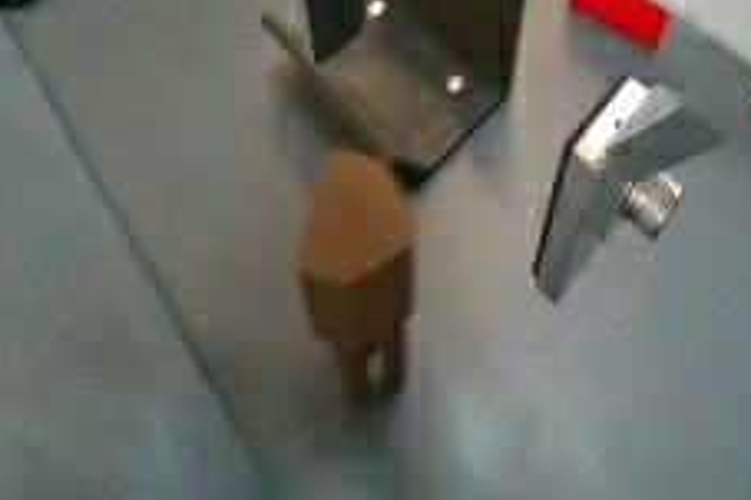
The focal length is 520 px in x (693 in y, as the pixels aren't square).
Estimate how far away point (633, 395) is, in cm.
25.3
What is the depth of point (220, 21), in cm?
37.0
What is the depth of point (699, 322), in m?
0.269
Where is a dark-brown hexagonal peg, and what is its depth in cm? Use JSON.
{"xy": [355, 250], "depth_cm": 17.2}
